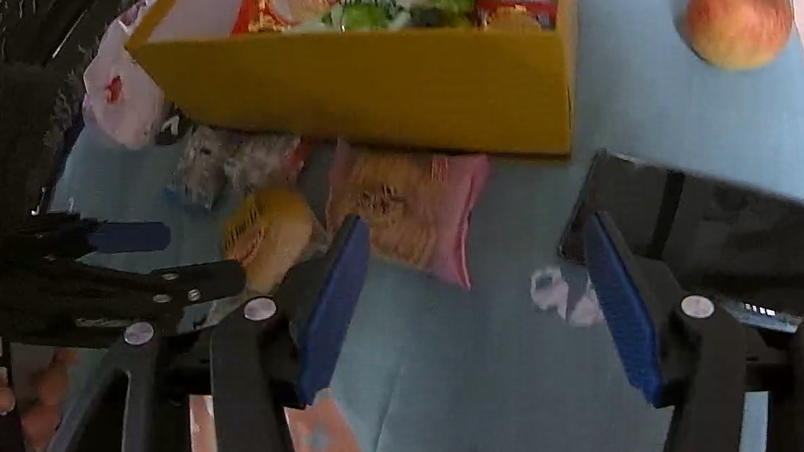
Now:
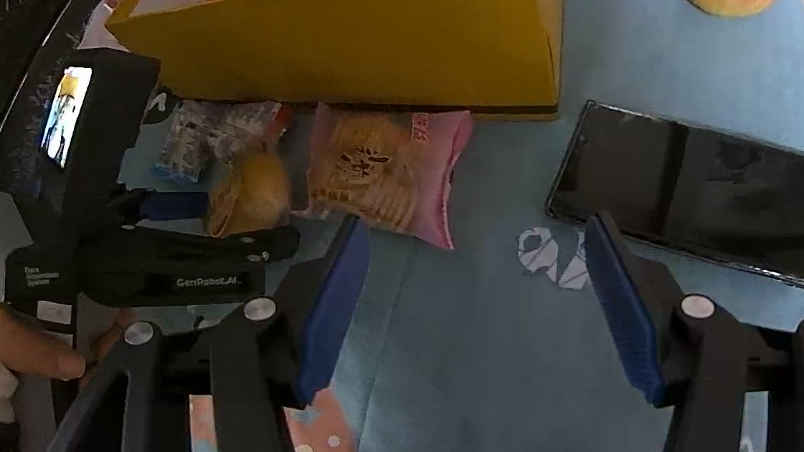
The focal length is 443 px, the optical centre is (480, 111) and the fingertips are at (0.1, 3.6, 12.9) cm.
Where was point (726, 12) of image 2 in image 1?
[732, 67]
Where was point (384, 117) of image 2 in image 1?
[404, 158]
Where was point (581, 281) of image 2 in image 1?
[591, 319]
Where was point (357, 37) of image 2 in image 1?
[384, 82]
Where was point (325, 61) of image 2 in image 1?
[349, 102]
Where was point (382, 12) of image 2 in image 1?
[409, 60]
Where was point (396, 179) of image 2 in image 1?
[415, 218]
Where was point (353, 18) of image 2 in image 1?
[380, 64]
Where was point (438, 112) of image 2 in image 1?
[457, 155]
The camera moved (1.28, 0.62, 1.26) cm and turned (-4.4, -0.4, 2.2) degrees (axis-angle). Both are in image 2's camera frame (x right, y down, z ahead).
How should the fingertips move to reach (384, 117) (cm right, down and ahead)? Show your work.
Same point in image 1: (404, 158)
Lens distortion: small
With the camera's turn undone = (404, 158) rotated by (4.4, 0.4, -2.2) degrees = (409, 127)
Parallax in x = 409 − 384 = 25 px
Pixels from centre = 409 − 480 = -71 px
Depth = (focal length × move right − pixels from centre × move ahead) ÷ parallax = (443 × 1.28 − (-71) × 1.26) ÷ 25 = (567.04 − (-89.46)) ÷ 25 = 656.5 ÷ 25 = 26.3 cm
Right of the camera = (x − centre x) × depth ÷ focal length = (384 − 480) × 26.3 ÷ 443 = -5.7 cm
Down from the camera = (y − centre y) × depth ÷ focal length = (117 − 111) × 26.3 ÷ 443 = 0.4 cm
From the fingertips = (right, down, depth) − fingertips = (-5.7, 0.4, 26.3) − (0.1, 3.6, 12.9) = (-5.8, -3.2, 13.4) cm
Between the fingers? no
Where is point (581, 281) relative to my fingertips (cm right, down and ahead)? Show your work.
Same point in image 1: (591, 319)
Lens distortion: too large to triangulate
Depth by eye ≈ 21.1 cm
Right of the camera ≈ 5.1 cm
Down from the camera ≈ 8.8 cm
From the fingertips = (right, down, depth) − fingertips = (5.1, 8.8, 21.1) − (0.1, 3.6, 12.9) = (5.0, 5.2, 8.2) cm
Between the fingers? no
